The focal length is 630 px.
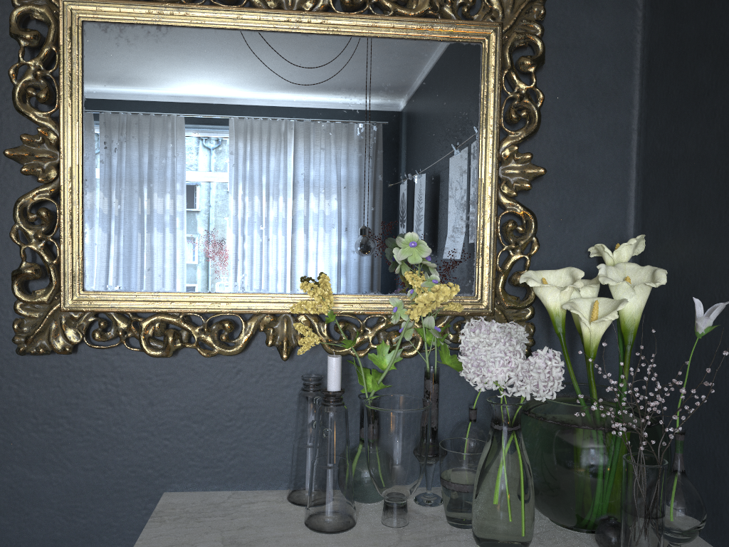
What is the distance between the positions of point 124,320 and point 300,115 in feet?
1.76

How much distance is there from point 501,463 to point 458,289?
1.06ft

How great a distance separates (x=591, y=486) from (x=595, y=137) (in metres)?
0.72

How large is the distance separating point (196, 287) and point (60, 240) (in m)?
0.27

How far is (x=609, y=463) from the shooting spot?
1.05m

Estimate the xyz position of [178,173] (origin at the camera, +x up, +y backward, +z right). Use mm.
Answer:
(217, -1246, -367)

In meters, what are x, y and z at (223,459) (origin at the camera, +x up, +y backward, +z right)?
(-0.36, -1.31, -0.29)

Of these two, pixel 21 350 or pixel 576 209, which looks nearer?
pixel 21 350

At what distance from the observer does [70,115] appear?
1.21m

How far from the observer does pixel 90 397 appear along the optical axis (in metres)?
1.27

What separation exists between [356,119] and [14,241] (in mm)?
700

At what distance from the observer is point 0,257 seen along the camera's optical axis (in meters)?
1.24

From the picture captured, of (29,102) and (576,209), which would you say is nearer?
(29,102)

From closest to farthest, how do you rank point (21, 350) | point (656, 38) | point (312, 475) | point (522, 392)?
point (522, 392)
point (312, 475)
point (21, 350)
point (656, 38)

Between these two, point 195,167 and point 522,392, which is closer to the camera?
point 522,392

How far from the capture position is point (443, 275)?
1312 millimetres

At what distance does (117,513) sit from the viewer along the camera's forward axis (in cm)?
129

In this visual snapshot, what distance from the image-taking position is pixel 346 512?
3.71 ft

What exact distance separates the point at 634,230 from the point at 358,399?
70 cm

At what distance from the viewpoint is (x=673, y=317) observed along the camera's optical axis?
1226 mm

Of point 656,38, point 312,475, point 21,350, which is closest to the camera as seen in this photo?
point 312,475

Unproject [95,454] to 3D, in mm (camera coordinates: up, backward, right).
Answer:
(-347, -1279, -546)

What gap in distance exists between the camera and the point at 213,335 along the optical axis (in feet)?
4.13
